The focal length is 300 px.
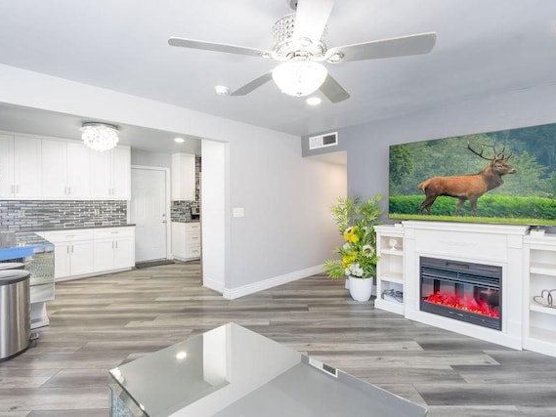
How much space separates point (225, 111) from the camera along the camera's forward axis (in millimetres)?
3585

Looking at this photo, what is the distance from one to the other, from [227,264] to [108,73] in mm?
2550

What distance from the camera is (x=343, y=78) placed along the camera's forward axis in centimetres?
264

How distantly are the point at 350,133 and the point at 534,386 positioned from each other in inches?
130

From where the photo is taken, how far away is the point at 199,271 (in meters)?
5.58

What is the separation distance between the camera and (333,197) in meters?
5.55

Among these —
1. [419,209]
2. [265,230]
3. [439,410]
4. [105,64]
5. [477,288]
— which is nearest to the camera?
[439,410]

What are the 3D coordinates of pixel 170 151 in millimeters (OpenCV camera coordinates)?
(-2277, -1202, 6371)

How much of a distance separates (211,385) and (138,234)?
5208 millimetres

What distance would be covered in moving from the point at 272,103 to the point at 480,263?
2677 millimetres

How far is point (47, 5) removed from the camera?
1734 millimetres

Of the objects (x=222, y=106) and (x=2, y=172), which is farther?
(x=2, y=172)

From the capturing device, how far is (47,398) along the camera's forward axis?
6.90 ft

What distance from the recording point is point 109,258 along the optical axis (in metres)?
5.36

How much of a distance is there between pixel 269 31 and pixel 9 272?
306 centimetres

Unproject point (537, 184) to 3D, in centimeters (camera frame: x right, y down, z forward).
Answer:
(243, -23, 273)

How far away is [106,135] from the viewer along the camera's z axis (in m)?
3.95

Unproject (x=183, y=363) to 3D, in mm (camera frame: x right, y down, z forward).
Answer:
(-580, 953, 1840)

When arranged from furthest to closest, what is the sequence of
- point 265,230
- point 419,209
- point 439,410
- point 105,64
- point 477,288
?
1. point 265,230
2. point 419,209
3. point 477,288
4. point 105,64
5. point 439,410

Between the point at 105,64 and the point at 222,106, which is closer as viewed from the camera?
the point at 105,64

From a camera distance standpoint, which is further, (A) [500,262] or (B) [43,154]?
(B) [43,154]

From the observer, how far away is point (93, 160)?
5.32 meters

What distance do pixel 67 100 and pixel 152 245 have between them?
4.22m
